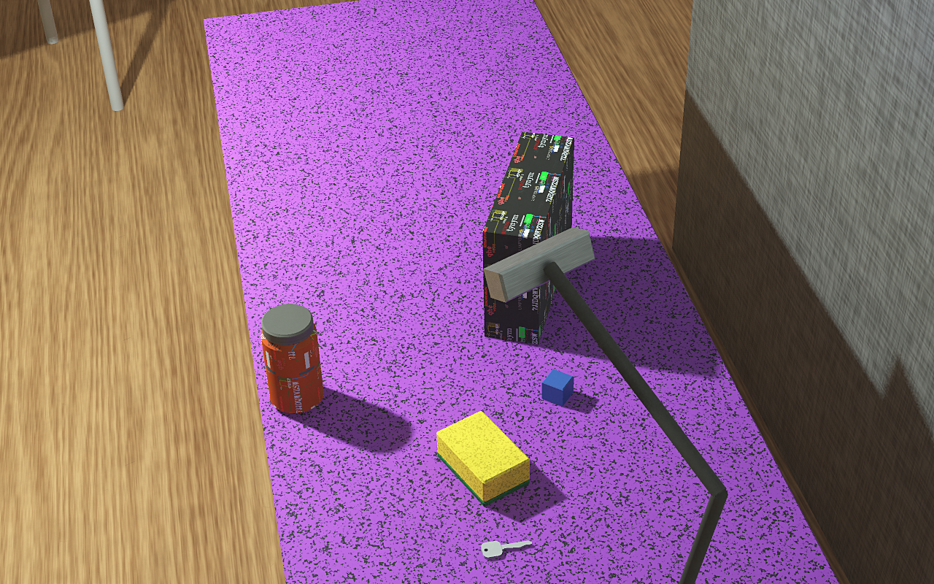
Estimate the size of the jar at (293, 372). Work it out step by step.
Actual size ~ 12.4 cm
Opposite edges: (285, 304), (298, 412)
Size in pixels = sqrt((298 - 285)**2 + (412 - 304)**2) = 109 px
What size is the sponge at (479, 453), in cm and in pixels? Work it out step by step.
Actual size ~ 9.7 cm
Opposite edges: (452, 424), (514, 490)
Size in pixels = sqrt((514 - 452)**2 + (490 - 424)**2) = 91 px
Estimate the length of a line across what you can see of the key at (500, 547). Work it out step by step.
Actual size ~ 5.0 cm
Opposite edges: (482, 551), (531, 543)
Size in pixels = sqrt((531 - 482)**2 + (551 - 543)**2) = 50 px
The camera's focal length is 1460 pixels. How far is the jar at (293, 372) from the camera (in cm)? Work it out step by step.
Depth = focal length * actual size / size in pixels = 1460 * 12.4 / 109 = 166.1 cm
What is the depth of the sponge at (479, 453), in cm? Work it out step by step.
Depth = focal length * actual size / size in pixels = 1460 * 9.7 / 91 = 155.6 cm
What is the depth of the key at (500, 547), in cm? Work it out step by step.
Depth = focal length * actual size / size in pixels = 1460 * 5.0 / 50 = 146.0 cm
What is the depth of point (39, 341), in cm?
268.0
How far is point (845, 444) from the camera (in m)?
2.140
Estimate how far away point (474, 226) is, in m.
1.884
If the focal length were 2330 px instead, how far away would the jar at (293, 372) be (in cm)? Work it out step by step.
Depth = focal length * actual size / size in pixels = 2330 * 12.4 / 109 = 265.1 cm
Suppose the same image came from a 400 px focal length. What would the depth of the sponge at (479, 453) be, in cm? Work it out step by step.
Depth = focal length * actual size / size in pixels = 400 * 9.7 / 91 = 42.6 cm
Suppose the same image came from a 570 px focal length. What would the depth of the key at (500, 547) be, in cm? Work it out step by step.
Depth = focal length * actual size / size in pixels = 570 * 5.0 / 50 = 57.0 cm
